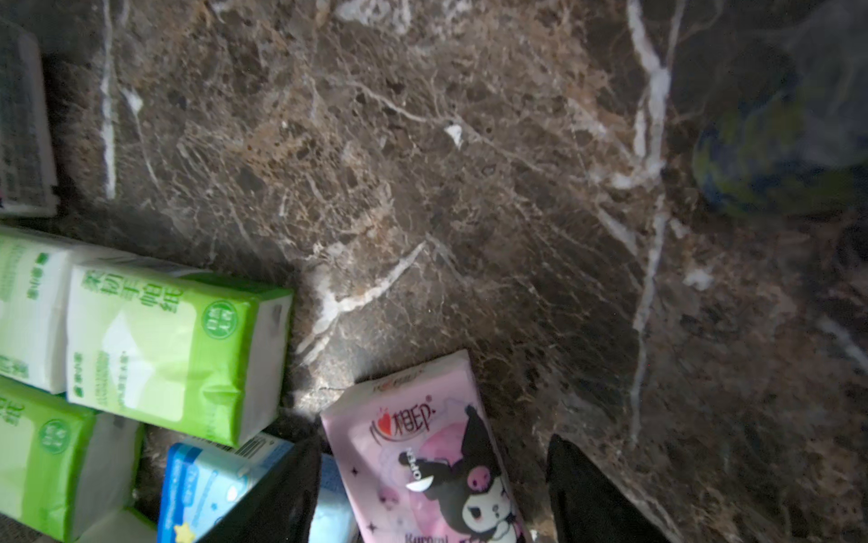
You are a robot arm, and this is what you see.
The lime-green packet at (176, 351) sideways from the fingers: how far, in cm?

About 8.8 cm to the left, I think.

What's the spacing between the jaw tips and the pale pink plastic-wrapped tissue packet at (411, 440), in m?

It's 0.007 m.

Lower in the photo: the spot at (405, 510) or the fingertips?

The spot at (405, 510) is lower in the photo.

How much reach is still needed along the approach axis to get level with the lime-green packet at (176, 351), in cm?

2.0 cm or so.

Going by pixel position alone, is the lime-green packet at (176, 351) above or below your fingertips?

In the photo, the lime-green packet at (176, 351) is above the fingertips.

